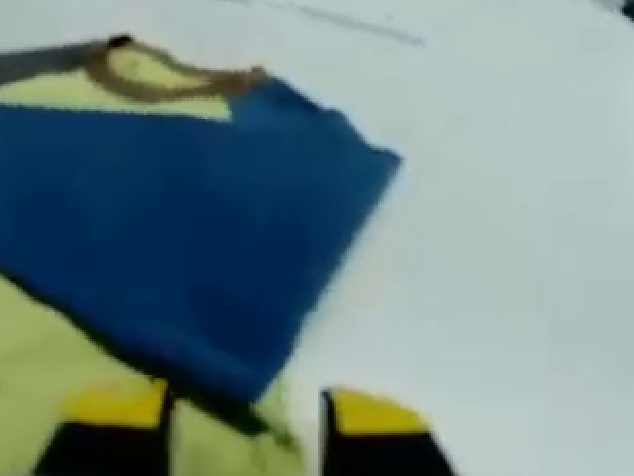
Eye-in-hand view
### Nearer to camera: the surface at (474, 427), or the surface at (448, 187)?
surface at (474, 427)

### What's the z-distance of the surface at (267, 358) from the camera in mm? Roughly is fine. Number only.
140

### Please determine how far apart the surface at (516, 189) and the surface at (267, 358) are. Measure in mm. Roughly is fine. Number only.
170

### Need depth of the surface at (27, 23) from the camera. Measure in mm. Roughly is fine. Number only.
321

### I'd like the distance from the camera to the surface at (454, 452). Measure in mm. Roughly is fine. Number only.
132

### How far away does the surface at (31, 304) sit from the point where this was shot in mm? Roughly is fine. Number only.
142

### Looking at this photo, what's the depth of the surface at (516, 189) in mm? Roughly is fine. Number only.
229

